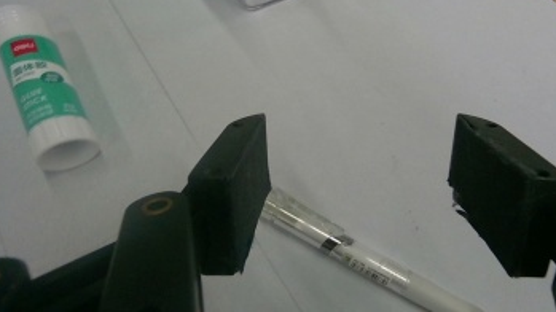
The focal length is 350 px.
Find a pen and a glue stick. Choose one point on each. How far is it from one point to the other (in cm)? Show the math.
Pen: pixel (285, 212), depth ≈ 17.2 cm
Glue stick: pixel (61, 136), depth ≈ 15.6 cm
Offset across the image ≈ 10.7 cm
Depth offset = 17.2 - 15.6 = 1.6 cm
Straight-line distance = sqrt(offset across the image^2 + depth offset^2) = sqrt(10.7^2 + 1.6^2) = 10.8 cm
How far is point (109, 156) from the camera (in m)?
0.179
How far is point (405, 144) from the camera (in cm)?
20.6
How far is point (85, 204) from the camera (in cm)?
16.6
